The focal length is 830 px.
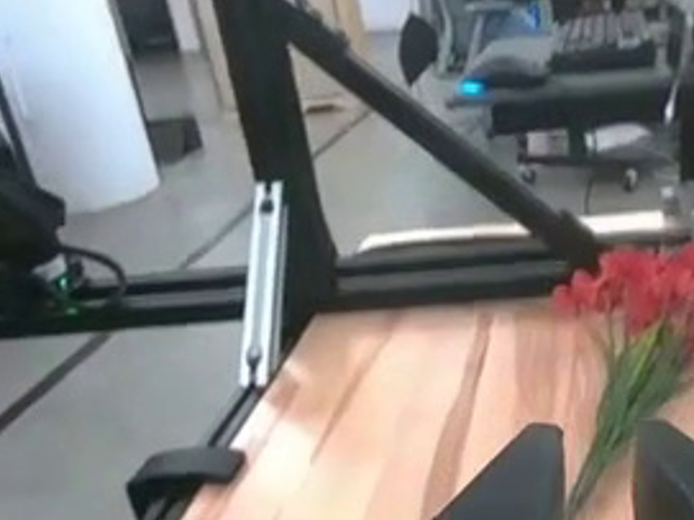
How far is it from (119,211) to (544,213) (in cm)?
390.5

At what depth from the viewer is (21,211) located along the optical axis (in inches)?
27.58

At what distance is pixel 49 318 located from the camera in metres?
0.731

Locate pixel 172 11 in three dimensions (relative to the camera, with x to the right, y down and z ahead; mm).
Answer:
(-1022, -1516, 5513)

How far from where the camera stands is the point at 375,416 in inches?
19.70

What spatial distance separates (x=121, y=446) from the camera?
7.601 feet

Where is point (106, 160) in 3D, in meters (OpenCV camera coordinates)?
(-1.063, -0.447, 4.128)

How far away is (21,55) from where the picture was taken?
12.931ft

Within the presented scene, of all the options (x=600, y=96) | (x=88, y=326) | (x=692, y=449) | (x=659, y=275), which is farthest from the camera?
(x=600, y=96)

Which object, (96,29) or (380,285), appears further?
(96,29)

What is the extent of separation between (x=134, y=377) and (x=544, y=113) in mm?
1934

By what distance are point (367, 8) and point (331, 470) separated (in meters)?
4.703

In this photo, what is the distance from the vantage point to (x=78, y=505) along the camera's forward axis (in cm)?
207.6

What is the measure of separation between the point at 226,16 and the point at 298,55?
5.2 cm

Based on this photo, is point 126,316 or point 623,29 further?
point 623,29

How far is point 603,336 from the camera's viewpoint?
52.6cm

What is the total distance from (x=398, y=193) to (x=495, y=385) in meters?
3.032

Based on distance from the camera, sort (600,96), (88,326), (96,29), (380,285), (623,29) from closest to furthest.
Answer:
1. (380,285)
2. (88,326)
3. (600,96)
4. (623,29)
5. (96,29)

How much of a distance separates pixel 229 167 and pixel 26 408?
7.551ft

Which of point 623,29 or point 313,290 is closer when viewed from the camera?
point 313,290

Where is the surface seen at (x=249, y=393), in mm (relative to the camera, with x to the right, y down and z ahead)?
(-60, 88, 562)

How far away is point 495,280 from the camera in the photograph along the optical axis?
0.621 m

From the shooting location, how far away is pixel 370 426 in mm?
492
